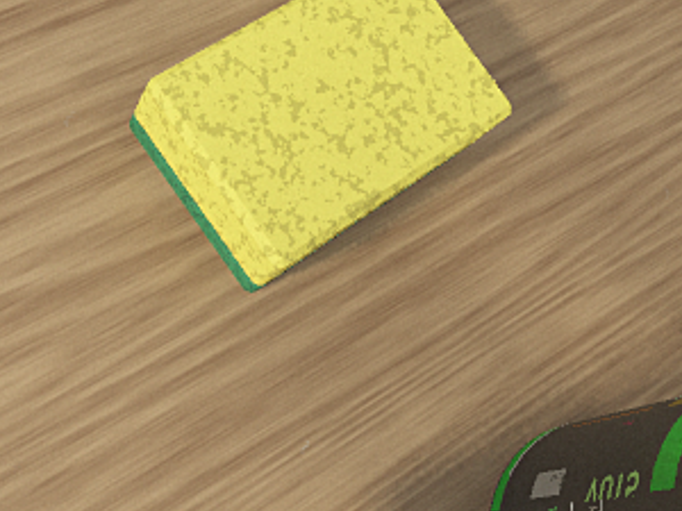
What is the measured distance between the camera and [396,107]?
0.876 ft

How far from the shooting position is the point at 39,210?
246mm

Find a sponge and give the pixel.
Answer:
[317,116]

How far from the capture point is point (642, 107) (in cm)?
33.4

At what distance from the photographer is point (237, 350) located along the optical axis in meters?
0.256

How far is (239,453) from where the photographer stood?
24.8cm
